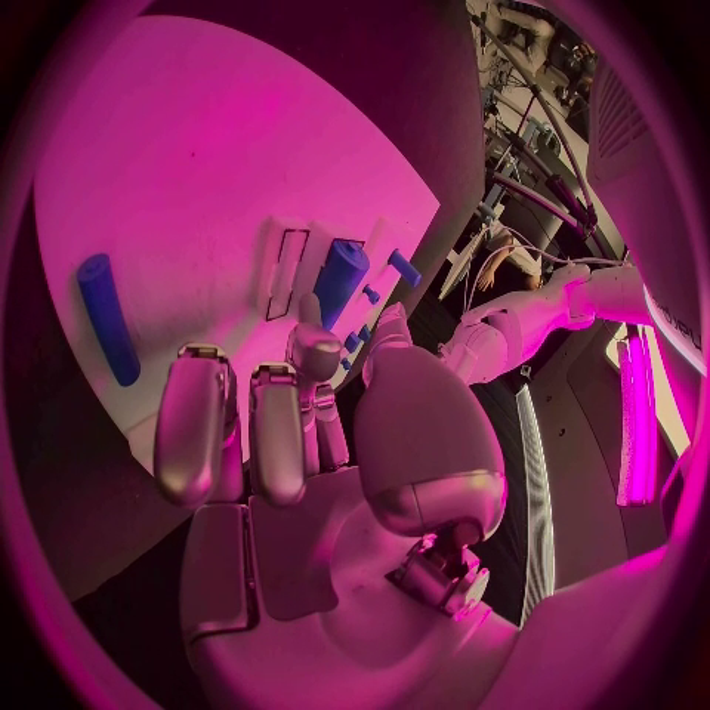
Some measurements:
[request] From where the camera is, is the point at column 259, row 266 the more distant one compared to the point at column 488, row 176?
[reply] No
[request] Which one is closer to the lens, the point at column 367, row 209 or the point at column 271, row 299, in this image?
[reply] point at column 271, row 299
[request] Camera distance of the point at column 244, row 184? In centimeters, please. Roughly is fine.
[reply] 7
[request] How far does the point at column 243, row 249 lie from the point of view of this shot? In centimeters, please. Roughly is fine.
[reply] 9
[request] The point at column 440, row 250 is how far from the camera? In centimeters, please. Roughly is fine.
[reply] 45
